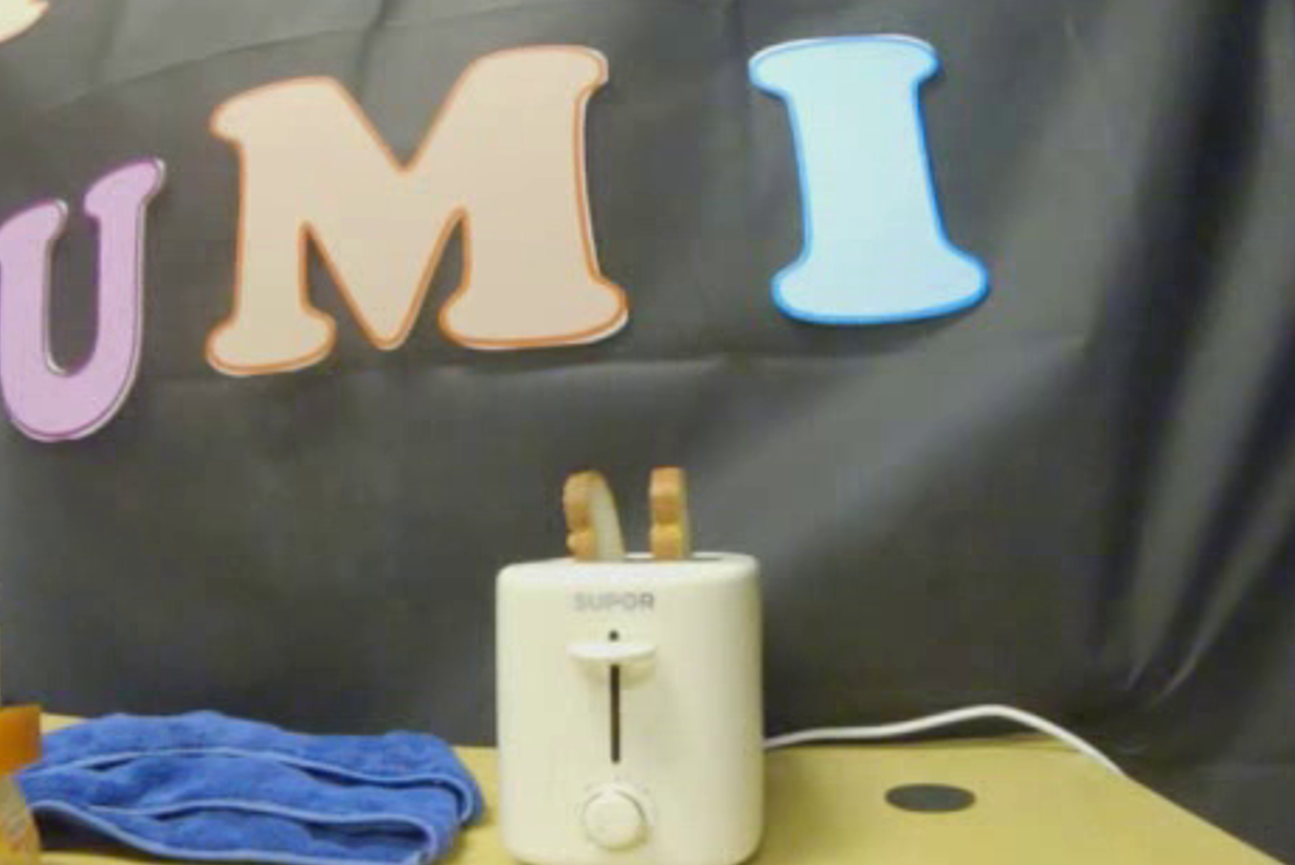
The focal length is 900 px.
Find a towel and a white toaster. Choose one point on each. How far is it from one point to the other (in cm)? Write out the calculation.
Towel: pixel (218, 790), depth ≈ 46.8 cm
White toaster: pixel (629, 635), depth ≈ 42.2 cm
Offset in the image plane ≈ 26.0 cm
Depth offset = 46.8 − 42.2 = 4.6 cm
Distance = √(offset in the image plane² + depth offset²) = √(26.0² + 4.6²) = 26.4 cm
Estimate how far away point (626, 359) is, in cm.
75.2
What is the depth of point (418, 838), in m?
0.467
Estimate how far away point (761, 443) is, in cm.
73.2
